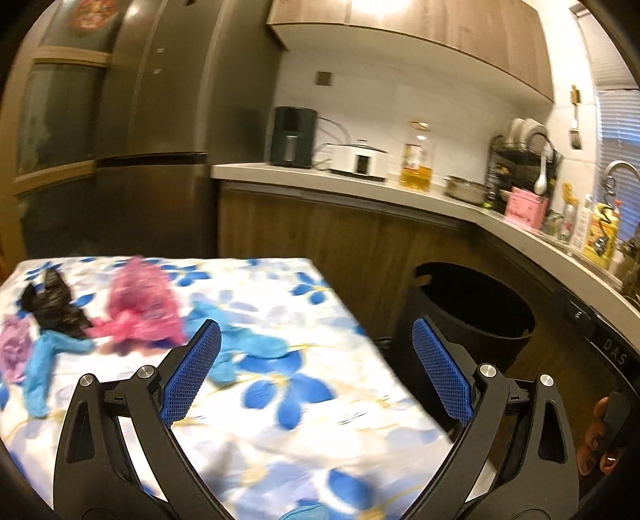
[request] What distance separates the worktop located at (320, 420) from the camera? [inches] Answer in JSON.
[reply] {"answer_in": 7.3}
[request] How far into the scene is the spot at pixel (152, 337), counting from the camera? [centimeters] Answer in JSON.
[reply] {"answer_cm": 20.0}
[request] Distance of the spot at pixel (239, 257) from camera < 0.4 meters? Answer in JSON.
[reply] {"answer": false}
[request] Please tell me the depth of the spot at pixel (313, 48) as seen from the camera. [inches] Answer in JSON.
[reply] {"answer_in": 40.2}
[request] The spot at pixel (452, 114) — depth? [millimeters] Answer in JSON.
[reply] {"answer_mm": 1082}
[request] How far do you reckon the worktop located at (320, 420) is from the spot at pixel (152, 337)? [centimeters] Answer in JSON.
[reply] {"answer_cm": 18.7}
